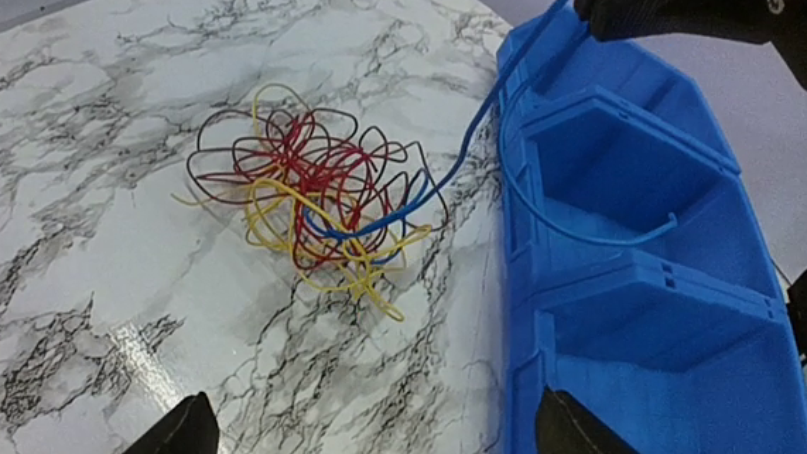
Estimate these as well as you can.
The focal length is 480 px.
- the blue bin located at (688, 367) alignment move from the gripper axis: Right: 278 mm, down: 205 mm
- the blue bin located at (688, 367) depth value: 334 mm
